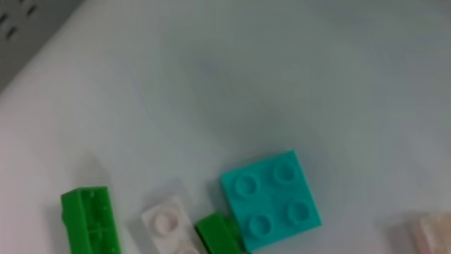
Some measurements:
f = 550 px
If image x increased to the left instead, would the x of the teal block at column 267, row 193 minus the x of the green block at column 87, row 214 be positive or negative?
negative
To pan the camera from the white block at column 167, row 223 toward the teal block at column 267, row 193, which way should it not turn, left or right?
left
To close the gap between the green block at column 87, row 214 and the white block at column 167, row 223 by moving only the white block at column 167, row 223, which way should the arm slide it in the image, left or right?
left
